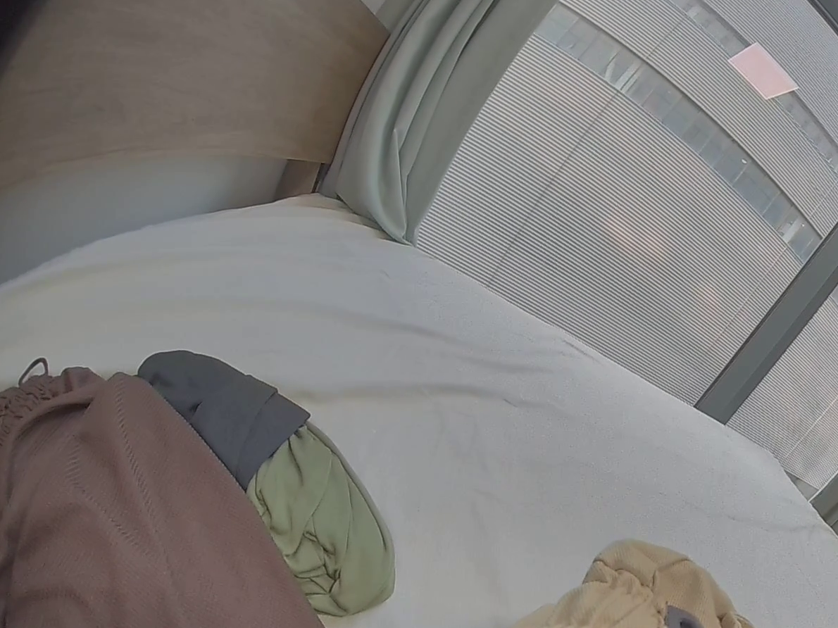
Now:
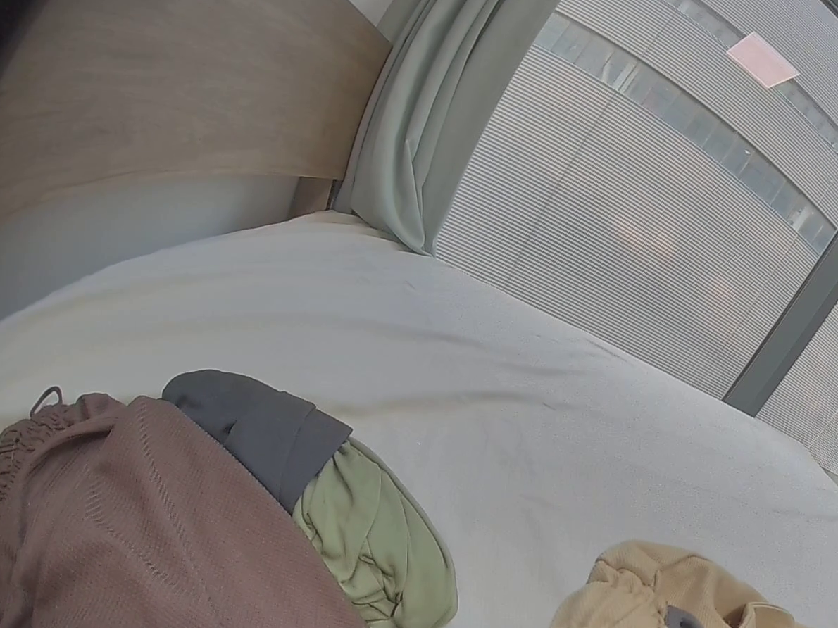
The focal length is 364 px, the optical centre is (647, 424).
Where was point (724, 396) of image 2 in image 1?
[697, 401]
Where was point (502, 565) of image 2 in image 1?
[442, 553]
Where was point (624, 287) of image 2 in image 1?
[603, 288]
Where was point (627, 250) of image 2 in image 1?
[608, 251]
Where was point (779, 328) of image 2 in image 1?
[755, 338]
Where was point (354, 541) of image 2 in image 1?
[300, 518]
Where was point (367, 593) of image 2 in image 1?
[308, 568]
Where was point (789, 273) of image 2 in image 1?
[768, 284]
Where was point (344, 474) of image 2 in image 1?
[296, 456]
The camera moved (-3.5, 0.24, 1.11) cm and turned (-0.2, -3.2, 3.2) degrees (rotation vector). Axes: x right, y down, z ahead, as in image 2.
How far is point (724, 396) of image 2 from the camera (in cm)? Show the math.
Match in image 1: (697, 401)
Lens distortion: small
With the camera's turn undone = (697, 401) rotated by (0.2, 3.2, -3.2) degrees = (716, 396)
Parallax in x = 716 − 724 = -8 px, too small to triangulate
Estimated depth ≈ 157.4 cm
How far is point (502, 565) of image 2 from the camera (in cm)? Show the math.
Match in image 1: (442, 553)
Lens distortion: too large to triangulate
Estimated depth ≈ 27.9 cm
